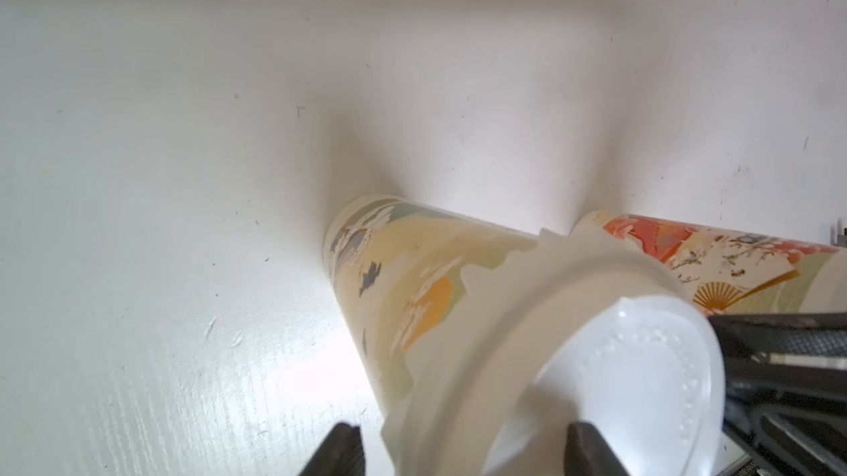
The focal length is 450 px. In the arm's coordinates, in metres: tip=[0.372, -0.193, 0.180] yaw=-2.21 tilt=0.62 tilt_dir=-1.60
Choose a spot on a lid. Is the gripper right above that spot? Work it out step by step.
Lid: pixel (643, 369)
Going straight down, the gripper lands at: (465, 447)
Offset right in the picture ~ 0.046 m
Offset up in the picture ~ 0.007 m
Picture right, in the arm's axes = (cos(yaw), sin(yaw)) = (cos(-2.21), sin(-2.21)) = (-0.597, -0.803)
Picture up, in the arm's axes = (-sin(yaw), cos(yaw)) = (0.803, -0.597)
Move = offset right * picture right + offset up * picture up = 0.046 * (-0.597, -0.803) + 0.007 * (0.803, -0.597) = (-0.022, -0.041) m
New position = tip + move = (0.372, -0.193) + (-0.022, -0.041) = (0.350, -0.234) m
Length of the move = sqrt((-0.022)**2 + (-0.041)**2) = 0.047 m
Lined up (within 0.02 m)? 0.047 >= 0.02, so no
